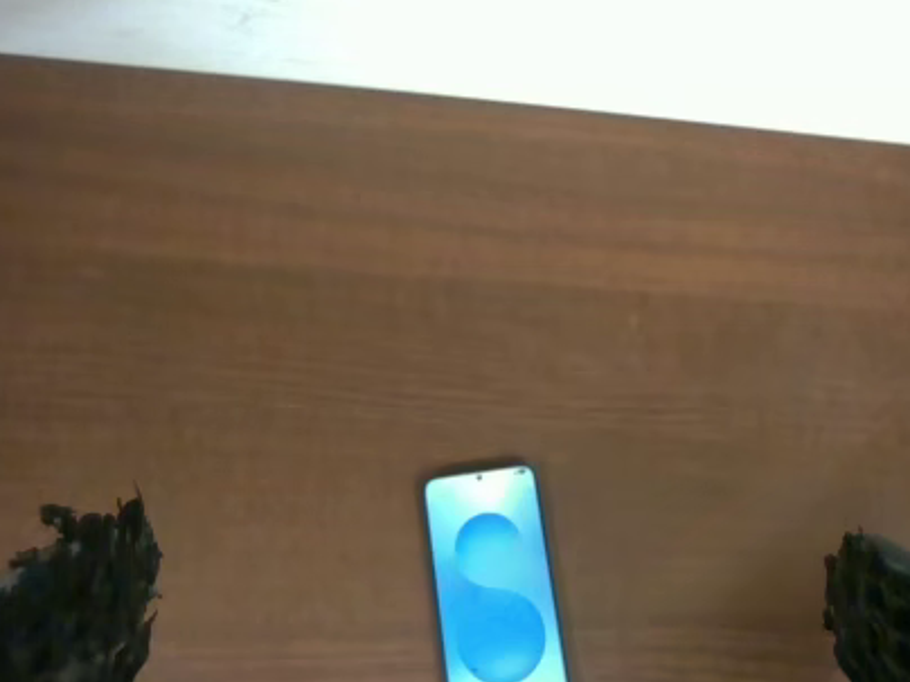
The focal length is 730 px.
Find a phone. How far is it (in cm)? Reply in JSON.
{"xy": [501, 644], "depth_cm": 45.0}
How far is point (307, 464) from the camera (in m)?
0.472
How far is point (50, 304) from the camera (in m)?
0.479
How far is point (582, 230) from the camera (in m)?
0.547
